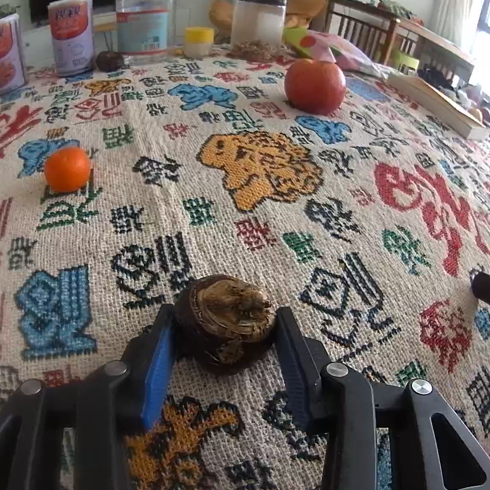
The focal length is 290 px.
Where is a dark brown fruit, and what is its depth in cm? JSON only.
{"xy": [226, 328], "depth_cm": 10.2}
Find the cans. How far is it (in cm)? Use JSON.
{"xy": [71, 38], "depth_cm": 28.5}
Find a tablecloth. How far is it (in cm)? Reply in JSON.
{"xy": [275, 219], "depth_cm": 17.2}
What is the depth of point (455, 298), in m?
0.144
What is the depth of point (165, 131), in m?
0.230
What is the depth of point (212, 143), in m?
0.222
